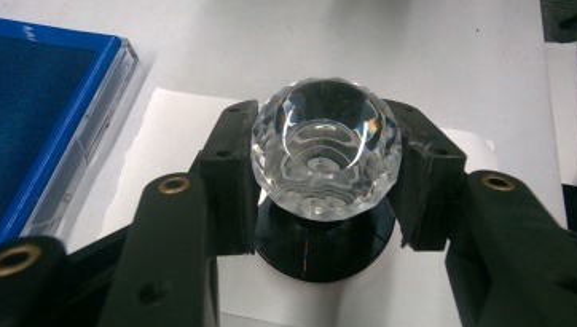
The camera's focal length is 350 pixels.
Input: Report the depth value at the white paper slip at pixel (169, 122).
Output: 152mm
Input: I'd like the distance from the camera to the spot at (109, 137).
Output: 149mm
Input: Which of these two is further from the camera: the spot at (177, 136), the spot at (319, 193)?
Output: the spot at (177, 136)
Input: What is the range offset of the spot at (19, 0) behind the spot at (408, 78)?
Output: 29mm
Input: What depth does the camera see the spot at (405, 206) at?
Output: 87mm
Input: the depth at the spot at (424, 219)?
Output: 80mm
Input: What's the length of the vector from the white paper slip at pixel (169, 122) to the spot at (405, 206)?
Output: 108mm
